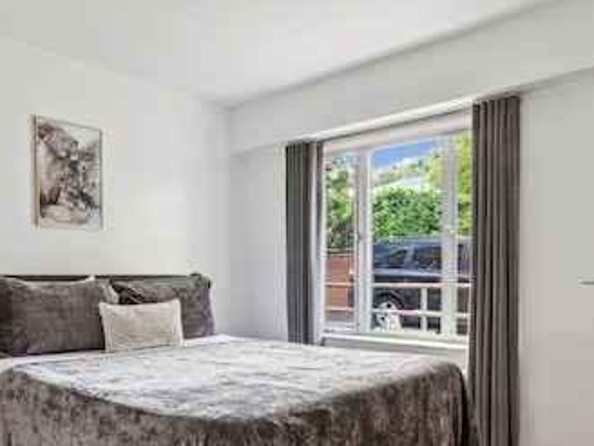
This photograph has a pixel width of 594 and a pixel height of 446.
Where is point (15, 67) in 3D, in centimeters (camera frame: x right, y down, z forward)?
(-179, -97, 332)

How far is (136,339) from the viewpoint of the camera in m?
3.03

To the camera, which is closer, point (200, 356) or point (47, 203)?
point (200, 356)

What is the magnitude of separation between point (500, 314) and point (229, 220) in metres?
2.48

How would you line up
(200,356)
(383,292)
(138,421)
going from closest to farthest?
(138,421) < (200,356) < (383,292)

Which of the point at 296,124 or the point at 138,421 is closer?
the point at 138,421

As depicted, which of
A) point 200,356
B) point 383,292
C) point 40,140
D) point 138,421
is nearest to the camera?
point 138,421

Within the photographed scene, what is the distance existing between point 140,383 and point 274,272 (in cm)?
250

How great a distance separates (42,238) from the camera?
3353mm

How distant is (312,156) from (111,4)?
75.0 inches

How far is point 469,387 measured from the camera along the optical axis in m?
3.24

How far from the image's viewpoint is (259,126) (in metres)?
4.56

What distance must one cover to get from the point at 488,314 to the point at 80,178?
9.29 feet

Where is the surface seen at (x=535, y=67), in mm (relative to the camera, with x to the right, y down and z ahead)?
(1323, -850, 3070)

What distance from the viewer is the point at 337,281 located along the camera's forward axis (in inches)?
169

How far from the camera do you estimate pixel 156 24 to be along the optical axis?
318 cm

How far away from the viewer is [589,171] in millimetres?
3027

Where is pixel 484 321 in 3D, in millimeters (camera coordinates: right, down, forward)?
(1144, 616, 3212)

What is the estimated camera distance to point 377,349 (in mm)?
3870

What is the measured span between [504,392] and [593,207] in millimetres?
1173

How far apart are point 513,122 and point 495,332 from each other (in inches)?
49.9

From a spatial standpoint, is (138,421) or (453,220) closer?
(138,421)

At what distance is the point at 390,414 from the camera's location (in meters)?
2.05
